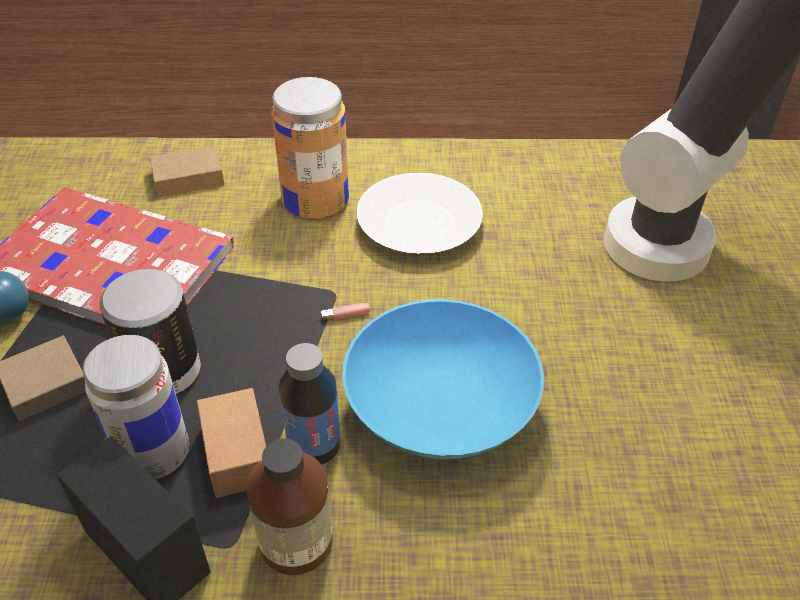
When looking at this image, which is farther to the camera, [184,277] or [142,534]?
[184,277]

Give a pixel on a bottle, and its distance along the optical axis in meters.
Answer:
(290,508), 0.631 meters

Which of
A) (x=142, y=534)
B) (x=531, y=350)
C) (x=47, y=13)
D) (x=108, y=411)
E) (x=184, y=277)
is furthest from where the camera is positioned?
(x=47, y=13)

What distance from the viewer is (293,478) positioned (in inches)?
24.66

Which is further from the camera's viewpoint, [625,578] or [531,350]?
[531,350]

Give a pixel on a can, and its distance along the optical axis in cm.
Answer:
[154, 319], 74.7 cm

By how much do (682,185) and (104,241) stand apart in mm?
628

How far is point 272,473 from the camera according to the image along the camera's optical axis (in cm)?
61.9

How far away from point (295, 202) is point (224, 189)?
0.11 metres

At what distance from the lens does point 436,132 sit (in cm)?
244.7

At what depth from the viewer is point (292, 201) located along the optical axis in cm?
99.6

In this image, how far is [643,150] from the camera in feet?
2.82

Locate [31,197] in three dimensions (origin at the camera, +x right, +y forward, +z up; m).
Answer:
(-0.453, 1.039, 0.126)

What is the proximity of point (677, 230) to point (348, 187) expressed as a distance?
0.38 metres

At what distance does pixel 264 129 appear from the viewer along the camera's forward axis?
8.044 ft

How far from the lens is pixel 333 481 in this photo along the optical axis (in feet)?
2.49

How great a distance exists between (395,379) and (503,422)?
0.383ft

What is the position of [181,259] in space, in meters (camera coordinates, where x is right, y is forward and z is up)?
(-0.241, 0.934, 0.045)

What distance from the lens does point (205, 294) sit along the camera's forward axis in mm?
921
